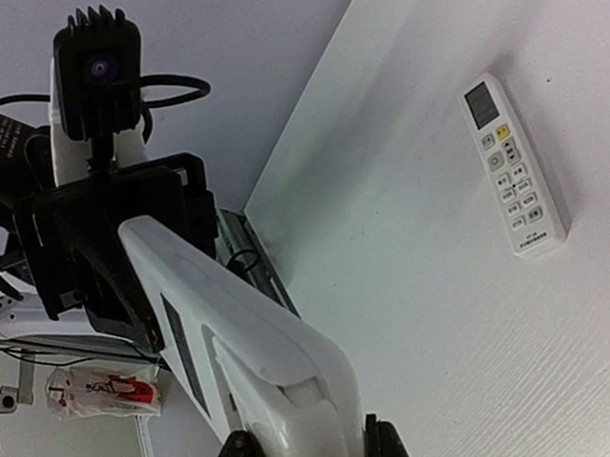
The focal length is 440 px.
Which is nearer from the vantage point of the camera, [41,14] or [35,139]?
[35,139]

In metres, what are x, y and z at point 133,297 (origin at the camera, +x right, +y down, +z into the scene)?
(-0.059, 0.023, 0.141)

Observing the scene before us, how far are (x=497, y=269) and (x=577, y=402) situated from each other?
0.373ft

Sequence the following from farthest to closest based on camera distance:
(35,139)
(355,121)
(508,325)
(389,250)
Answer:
(355,121) > (389,250) > (508,325) > (35,139)

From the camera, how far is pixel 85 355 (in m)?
0.686

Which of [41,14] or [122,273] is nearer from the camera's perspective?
[122,273]

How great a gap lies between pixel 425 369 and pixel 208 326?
0.942 ft

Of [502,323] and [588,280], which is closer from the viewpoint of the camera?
[588,280]

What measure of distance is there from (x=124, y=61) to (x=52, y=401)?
0.741 m

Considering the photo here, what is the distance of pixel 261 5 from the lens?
0.519m

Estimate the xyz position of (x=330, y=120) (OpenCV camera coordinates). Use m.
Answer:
(0.031, -0.130, 0.517)

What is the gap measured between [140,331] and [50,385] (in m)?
0.711

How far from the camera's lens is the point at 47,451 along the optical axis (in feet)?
4.344

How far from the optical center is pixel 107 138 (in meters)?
0.185

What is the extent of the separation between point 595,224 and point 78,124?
0.295 m

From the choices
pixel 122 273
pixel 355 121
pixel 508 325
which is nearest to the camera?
pixel 122 273

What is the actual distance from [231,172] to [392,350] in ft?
1.243

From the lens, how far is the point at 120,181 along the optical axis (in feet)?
0.597

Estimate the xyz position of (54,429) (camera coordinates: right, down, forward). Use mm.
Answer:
(-908, 728, 1294)

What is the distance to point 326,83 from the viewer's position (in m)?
0.543

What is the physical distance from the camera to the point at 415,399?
33.2 centimetres

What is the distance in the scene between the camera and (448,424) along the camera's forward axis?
0.983 ft

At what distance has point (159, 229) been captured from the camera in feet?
0.474
